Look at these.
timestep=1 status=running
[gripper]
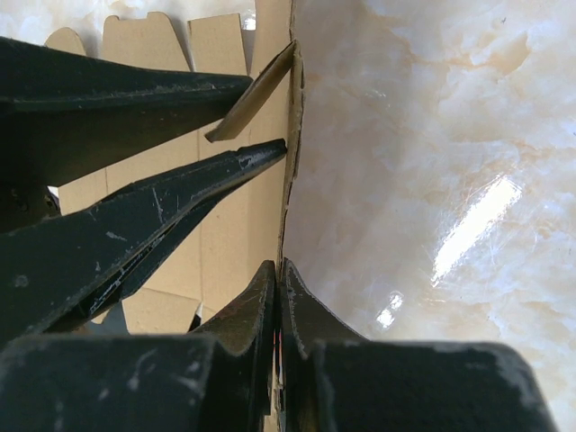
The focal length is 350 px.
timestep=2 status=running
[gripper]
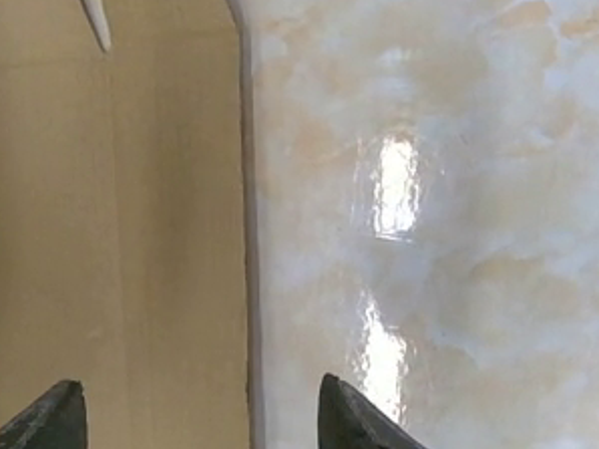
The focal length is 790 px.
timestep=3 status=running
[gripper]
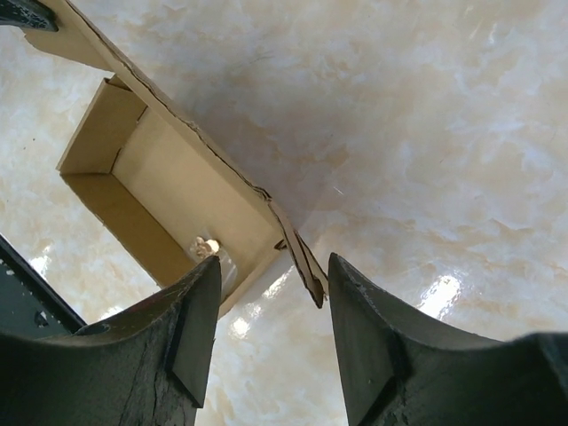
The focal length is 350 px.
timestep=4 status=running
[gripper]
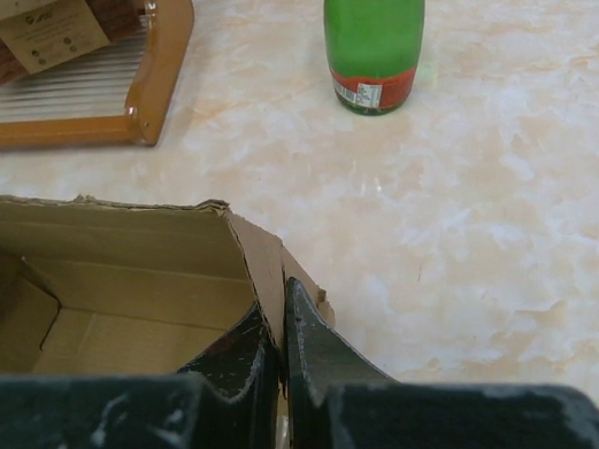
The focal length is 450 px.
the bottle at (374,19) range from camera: 28.4 cm
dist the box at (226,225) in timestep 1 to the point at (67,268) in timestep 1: 20.5 cm
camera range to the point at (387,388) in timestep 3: 7.0 cm
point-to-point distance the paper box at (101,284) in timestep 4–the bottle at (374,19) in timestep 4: 23.1 cm
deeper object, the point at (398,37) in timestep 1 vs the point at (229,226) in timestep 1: the point at (229,226) in timestep 1
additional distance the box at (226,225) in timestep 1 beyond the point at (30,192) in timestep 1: 16.5 cm
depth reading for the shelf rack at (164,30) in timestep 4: 37.8 cm
